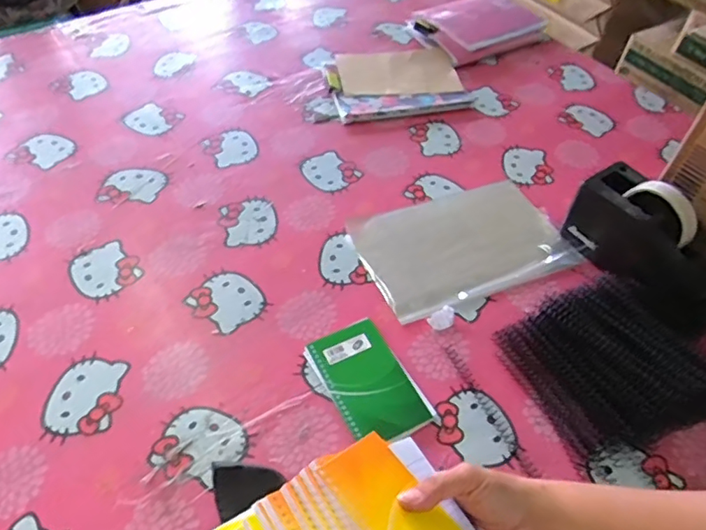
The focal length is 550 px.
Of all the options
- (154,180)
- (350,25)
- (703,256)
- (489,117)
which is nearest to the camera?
(703,256)

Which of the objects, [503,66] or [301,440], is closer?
[301,440]

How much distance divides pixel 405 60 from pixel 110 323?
0.613 metres

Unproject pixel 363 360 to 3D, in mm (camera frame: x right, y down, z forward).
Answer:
(11, 101, 581)

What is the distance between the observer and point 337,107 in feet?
2.811

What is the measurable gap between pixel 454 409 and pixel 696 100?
5.214 ft

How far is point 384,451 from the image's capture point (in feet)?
1.350

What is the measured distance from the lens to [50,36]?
973 millimetres

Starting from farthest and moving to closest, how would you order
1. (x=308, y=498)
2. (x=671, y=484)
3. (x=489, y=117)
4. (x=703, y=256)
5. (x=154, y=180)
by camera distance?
(x=489, y=117) > (x=154, y=180) > (x=703, y=256) > (x=671, y=484) > (x=308, y=498)

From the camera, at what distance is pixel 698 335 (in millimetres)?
617

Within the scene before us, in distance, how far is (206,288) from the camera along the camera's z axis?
0.635 m

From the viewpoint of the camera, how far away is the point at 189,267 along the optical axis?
65.5cm

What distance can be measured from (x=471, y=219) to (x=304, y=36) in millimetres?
532

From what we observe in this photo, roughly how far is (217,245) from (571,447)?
0.452 metres

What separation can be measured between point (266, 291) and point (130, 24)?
674mm

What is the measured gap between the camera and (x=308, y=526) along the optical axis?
381mm

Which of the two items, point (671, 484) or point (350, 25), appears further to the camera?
point (350, 25)

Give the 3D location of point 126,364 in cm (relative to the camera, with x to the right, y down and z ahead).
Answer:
(-23.7, 10.4, 57.2)

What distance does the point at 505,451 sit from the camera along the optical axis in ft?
1.734

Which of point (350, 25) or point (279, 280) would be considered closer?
point (279, 280)

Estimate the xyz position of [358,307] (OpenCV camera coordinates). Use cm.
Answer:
(0.6, 4.8, 62.5)

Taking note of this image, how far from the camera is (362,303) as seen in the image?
630 mm

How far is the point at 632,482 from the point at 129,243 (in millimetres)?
607
